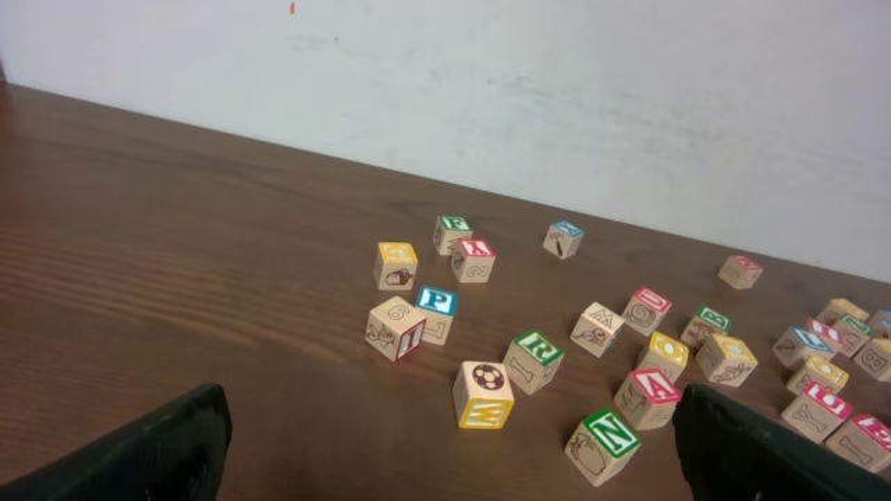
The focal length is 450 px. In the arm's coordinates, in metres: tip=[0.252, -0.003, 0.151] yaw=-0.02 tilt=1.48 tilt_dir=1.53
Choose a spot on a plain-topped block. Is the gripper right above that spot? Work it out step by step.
Plain-topped block: pixel (599, 324)
Going straight down, the gripper lands: below the picture
Offset right in the picture: about 0.162 m
Offset up in the picture: about 0.221 m
Picture right, in the arm's axes = (cos(yaw), sin(yaw)) = (cos(-0.02), sin(-0.02)) = (1.000, -0.020)
Picture up, in the arm's axes = (-sin(yaw), cos(yaw)) = (0.020, 1.000)
Move = offset right * picture right + offset up * picture up = 0.162 * (1.000, -0.020) + 0.221 * (0.020, 1.000) = (0.166, 0.218) m
Goal = tip + move = (0.252, -0.003) + (0.166, 0.218) = (0.418, 0.215) m
Length of the move = sqrt(0.166^2 + 0.218^2) = 0.274 m
Lined up (within 0.02 m)? 0.274 >= 0.02, so no
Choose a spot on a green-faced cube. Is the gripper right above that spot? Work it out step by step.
Green-faced cube: pixel (710, 322)
Going straight down, the gripper lands: below the picture
Offset right in the picture: about 0.282 m
Offset up in the picture: about 0.256 m
Picture right, in the arm's axes = (cos(yaw), sin(yaw)) = (cos(-0.02), sin(-0.02)) = (1.000, -0.020)
Picture up, in the arm's axes = (-sin(yaw), cos(yaw)) = (0.020, 1.000)
Move = offset right * picture right + offset up * picture up = 0.282 * (1.000, -0.020) + 0.256 * (0.020, 1.000) = (0.287, 0.250) m
Goal = tip + move = (0.252, -0.003) + (0.287, 0.250) = (0.539, 0.247) m
Length of the move = sqrt(0.287^2 + 0.250^2) = 0.381 m
Lined up (within 0.02 m)? 0.381 >= 0.02, so no
